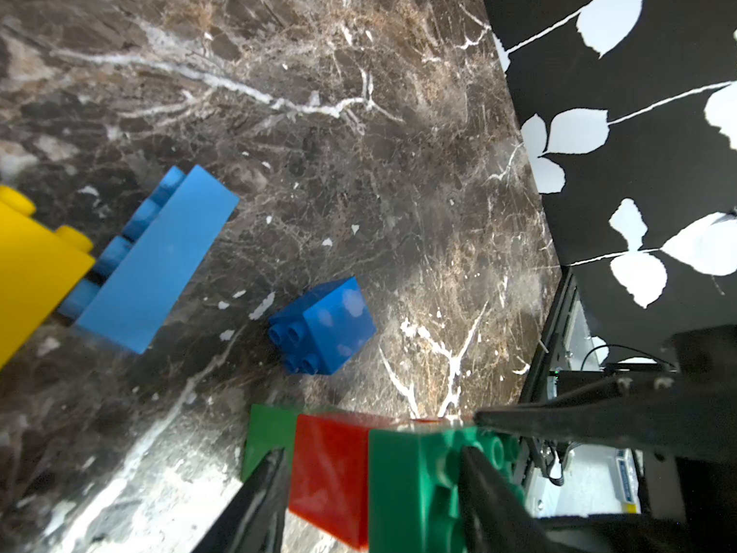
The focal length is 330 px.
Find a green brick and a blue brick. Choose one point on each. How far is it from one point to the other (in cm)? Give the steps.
Green brick: pixel (415, 523), depth ≈ 8.6 cm
Blue brick: pixel (325, 326), depth ≈ 15.4 cm
Difference across the image ≈ 5.1 cm
Depth difference = 15.4 - 8.6 = 6.8 cm
Straight-line distance = √(difference across the image² + depth difference²) = √(5.1² + 6.8²) = 8.5 cm
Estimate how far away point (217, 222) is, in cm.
12.5
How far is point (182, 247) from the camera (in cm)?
11.5
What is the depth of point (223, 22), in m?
0.176
